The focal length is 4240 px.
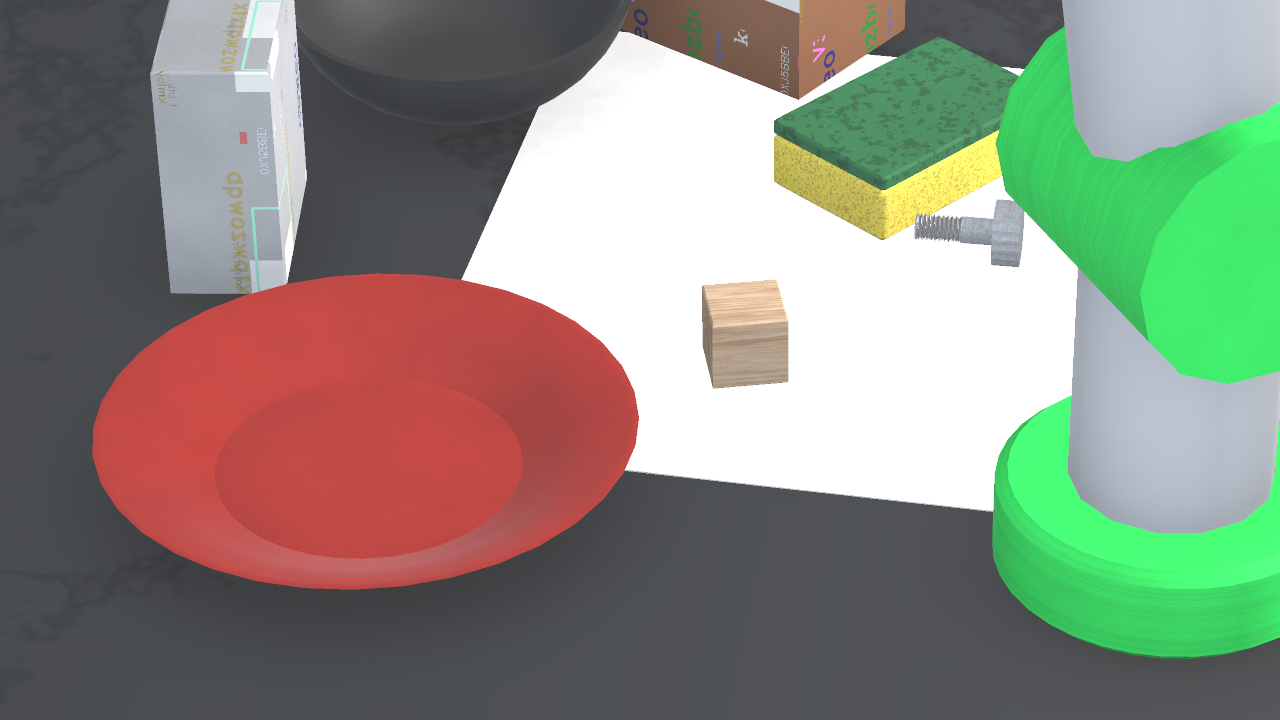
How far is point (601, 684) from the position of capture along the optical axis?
1344 millimetres

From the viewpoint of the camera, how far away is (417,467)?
1435 millimetres

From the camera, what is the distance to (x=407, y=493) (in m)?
1.423

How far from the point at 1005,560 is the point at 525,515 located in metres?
0.160

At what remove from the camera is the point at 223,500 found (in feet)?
4.662

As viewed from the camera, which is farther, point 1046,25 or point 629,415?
point 1046,25

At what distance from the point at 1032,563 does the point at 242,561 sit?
0.255 metres

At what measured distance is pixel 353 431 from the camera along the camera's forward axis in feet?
4.767

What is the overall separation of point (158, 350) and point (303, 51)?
0.644 feet

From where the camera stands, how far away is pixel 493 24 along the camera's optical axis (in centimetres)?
167.9

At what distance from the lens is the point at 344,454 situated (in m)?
1.442

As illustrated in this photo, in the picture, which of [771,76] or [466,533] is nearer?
[466,533]

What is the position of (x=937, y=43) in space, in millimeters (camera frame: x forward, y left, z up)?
(1616, -114, 121)

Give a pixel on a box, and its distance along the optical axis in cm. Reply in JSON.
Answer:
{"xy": [229, 143], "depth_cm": 149.6}

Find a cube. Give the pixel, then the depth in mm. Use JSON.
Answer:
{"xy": [745, 333], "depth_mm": 1466}

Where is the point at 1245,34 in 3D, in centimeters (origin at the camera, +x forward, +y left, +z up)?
(124.5, -17.8, 9.6)

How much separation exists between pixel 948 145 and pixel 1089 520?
0.243 m

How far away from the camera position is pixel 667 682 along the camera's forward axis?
134.4cm

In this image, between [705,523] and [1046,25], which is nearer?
[705,523]
